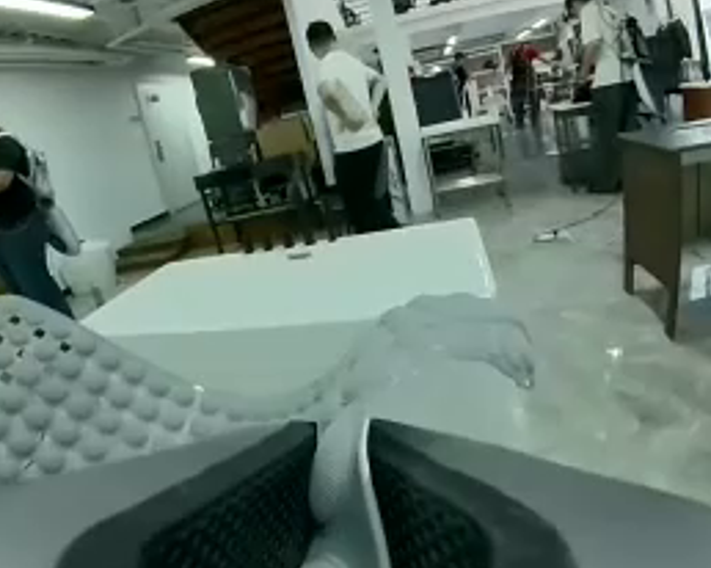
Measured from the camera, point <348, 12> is 4880 millimeters away.
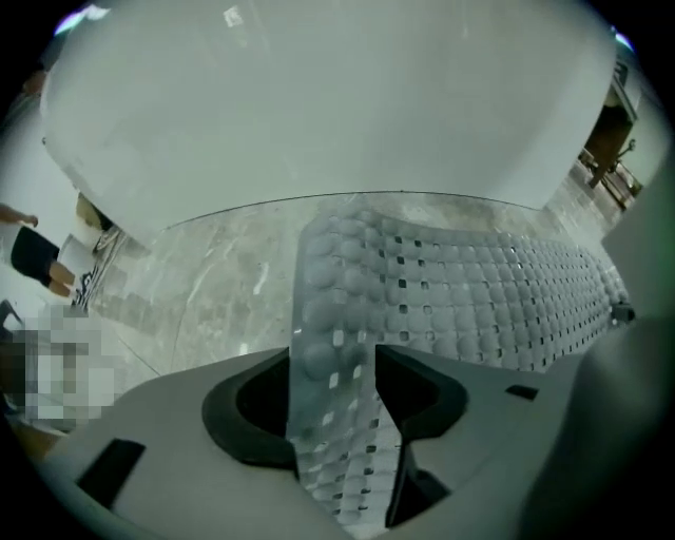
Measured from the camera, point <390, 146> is 178 millimeters away.
